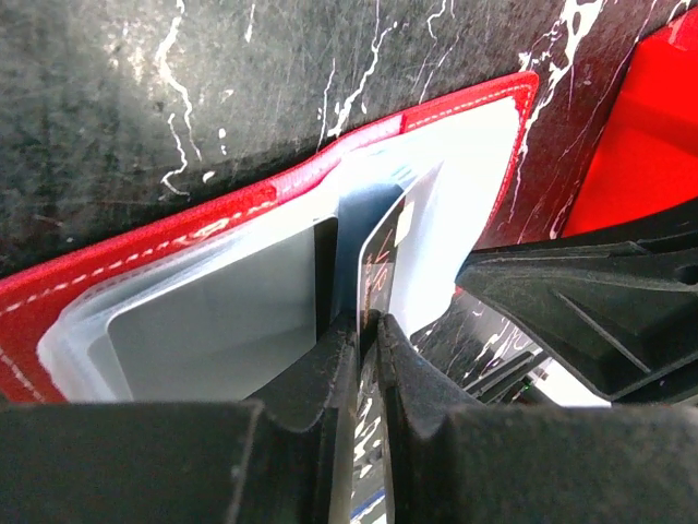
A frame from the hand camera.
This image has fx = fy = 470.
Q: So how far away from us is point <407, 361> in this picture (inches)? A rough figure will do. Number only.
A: 4
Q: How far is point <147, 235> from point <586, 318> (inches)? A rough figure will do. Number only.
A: 6
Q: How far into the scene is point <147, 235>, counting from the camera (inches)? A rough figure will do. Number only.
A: 4
